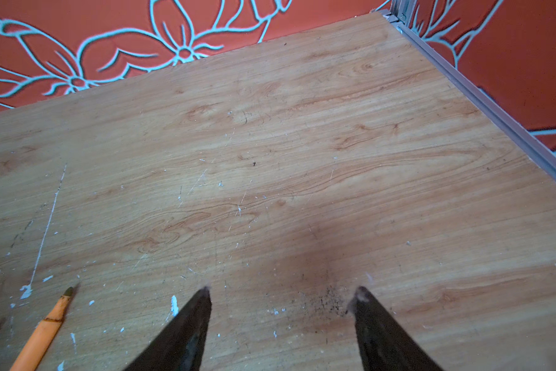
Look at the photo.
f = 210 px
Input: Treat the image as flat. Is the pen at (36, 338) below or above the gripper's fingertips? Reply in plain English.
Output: In the image, the pen at (36, 338) is below the gripper's fingertips.
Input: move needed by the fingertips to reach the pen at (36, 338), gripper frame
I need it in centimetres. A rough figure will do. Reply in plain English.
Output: Seen from the gripper's frame, the fingertips reach the pen at (36, 338) by moving 21 cm to the left, 11 cm down and 4 cm forward.
